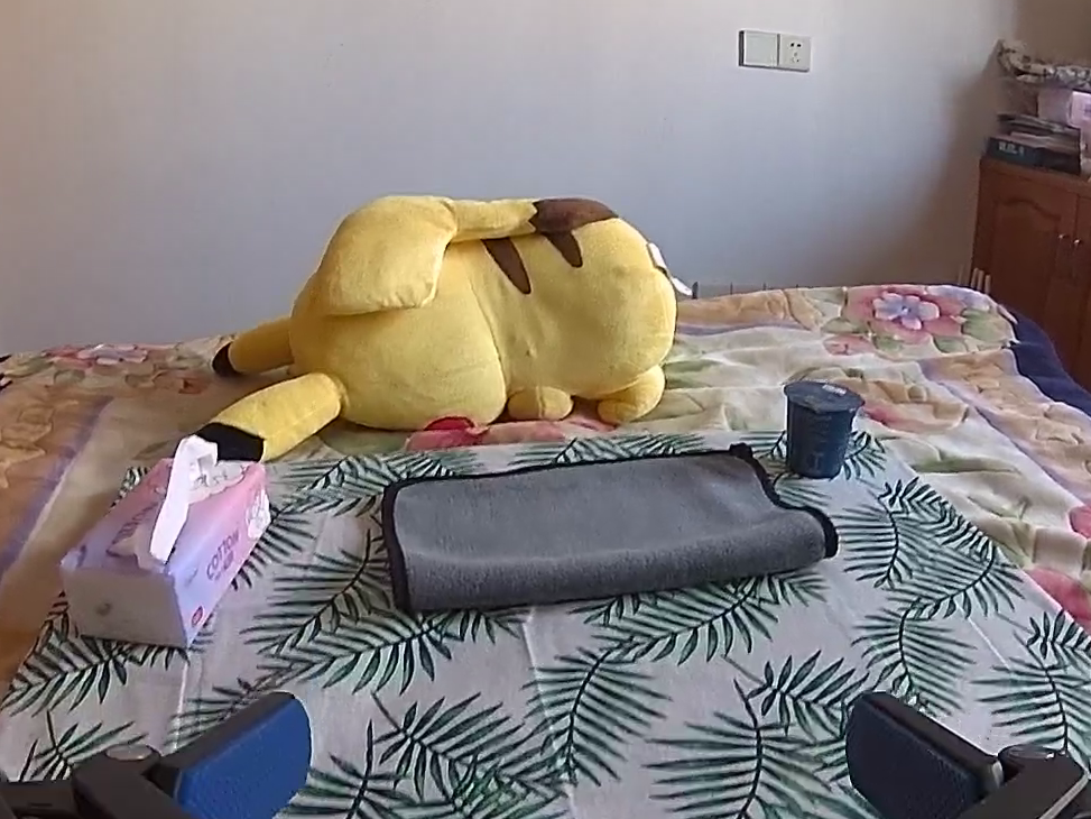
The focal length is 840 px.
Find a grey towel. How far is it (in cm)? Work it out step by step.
Pixel: (606, 530)
Endpoints: (388, 551), (815, 509)
Size in pixels = √((815 − 388)² + (551 − 509)²) = 429 px
True size ≈ 28.3 cm
Depth = focal length × true size / size in pixels = 840 × 28.3 / 429 = 55.4 cm
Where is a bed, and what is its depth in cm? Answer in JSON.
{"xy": [1082, 449], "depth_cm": 77.5}
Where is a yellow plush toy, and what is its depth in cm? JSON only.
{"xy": [488, 309], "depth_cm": 76.5}
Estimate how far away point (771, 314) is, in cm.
108.4
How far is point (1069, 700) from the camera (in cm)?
41.5
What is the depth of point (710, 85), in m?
1.605
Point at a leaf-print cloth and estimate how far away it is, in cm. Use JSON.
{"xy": [566, 718], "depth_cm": 41.3}
